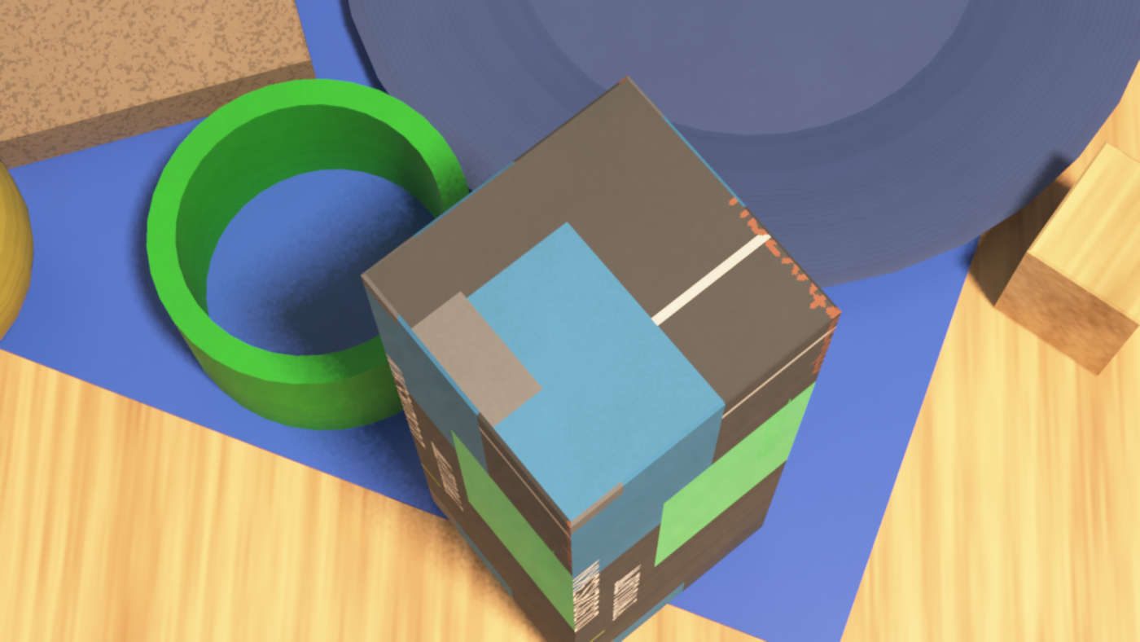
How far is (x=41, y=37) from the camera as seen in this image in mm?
611

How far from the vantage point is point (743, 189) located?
605 mm

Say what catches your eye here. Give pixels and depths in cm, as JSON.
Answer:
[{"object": "box", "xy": [601, 367], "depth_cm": 39.3}]

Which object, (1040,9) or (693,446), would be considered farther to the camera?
(1040,9)

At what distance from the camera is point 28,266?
0.574 metres

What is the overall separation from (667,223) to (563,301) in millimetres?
27

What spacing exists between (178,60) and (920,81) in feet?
0.752

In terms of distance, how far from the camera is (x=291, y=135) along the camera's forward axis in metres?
0.592

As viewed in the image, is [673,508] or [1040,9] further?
[1040,9]

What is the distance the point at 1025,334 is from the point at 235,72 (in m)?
0.252

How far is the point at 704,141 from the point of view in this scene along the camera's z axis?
24.23 inches

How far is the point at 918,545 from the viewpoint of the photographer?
58.2 cm

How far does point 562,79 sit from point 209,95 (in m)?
0.109

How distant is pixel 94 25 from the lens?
2.010 feet

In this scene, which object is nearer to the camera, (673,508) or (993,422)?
(673,508)

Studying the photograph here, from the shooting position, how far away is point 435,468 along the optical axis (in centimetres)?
52.1

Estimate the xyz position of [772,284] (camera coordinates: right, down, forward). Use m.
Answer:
(0.040, -0.007, 0.398)

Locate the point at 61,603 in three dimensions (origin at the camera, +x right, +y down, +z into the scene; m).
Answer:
(-0.148, 0.082, 0.579)
